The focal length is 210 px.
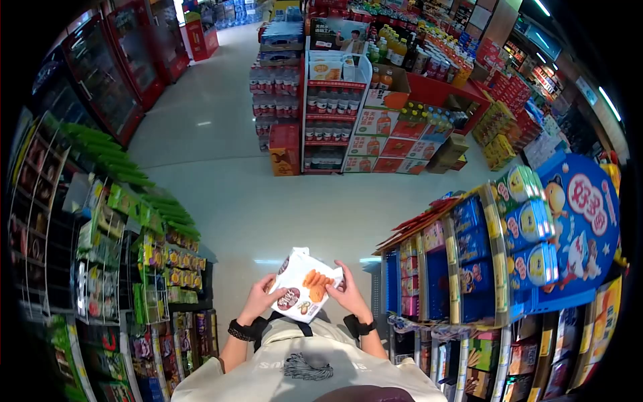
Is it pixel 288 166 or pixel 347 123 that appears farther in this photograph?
pixel 288 166

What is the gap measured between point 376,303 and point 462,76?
1.911 meters

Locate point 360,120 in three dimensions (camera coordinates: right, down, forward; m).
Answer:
(0.262, -0.607, 1.277)

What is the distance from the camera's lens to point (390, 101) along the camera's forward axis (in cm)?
109.9

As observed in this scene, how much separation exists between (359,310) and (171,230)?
2.804 ft

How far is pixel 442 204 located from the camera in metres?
0.585

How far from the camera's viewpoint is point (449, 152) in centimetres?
171.8

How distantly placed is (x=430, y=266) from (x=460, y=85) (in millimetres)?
1479

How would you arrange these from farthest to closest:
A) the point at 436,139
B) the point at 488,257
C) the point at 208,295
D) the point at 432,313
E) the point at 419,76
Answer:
1. the point at 436,139
2. the point at 208,295
3. the point at 419,76
4. the point at 432,313
5. the point at 488,257

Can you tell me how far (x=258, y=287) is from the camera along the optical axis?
0.466 meters

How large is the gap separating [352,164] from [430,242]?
45.55 inches

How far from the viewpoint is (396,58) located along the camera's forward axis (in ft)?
3.364

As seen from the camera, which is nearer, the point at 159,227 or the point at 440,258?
the point at 159,227

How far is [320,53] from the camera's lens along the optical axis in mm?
898

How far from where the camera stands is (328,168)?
173.7 centimetres

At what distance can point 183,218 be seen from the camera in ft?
2.514

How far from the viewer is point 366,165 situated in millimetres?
1790

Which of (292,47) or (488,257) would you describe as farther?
(292,47)

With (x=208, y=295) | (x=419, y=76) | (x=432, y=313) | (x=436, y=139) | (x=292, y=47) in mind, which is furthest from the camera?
(x=436, y=139)

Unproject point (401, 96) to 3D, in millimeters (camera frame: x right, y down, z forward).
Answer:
(500, -715, 1077)

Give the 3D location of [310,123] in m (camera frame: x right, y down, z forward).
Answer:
(-0.069, -0.586, 1.301)

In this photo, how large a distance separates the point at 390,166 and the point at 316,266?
5.249ft

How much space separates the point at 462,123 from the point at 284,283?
212.2 cm
